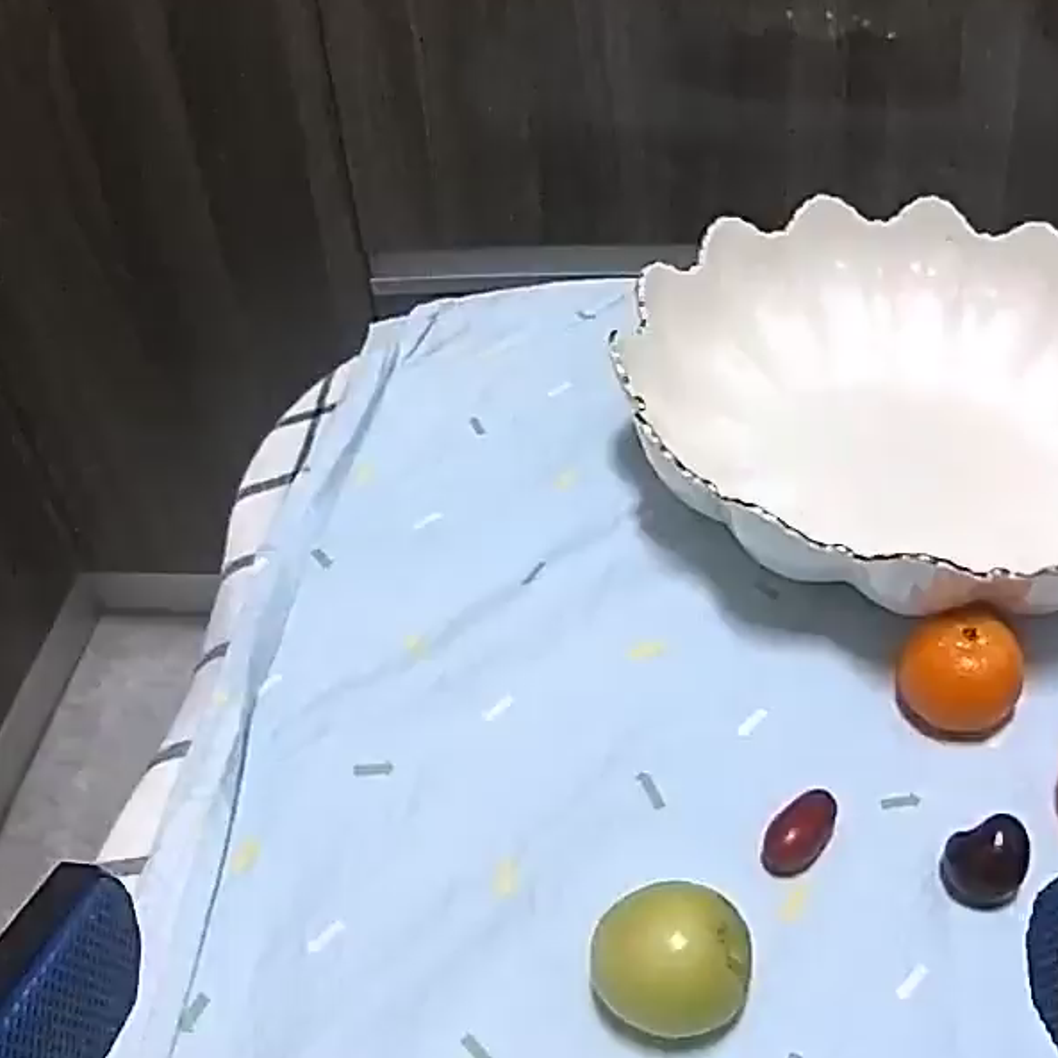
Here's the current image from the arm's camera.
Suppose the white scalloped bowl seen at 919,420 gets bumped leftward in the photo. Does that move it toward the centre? yes
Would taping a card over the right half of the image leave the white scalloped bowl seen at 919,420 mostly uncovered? no
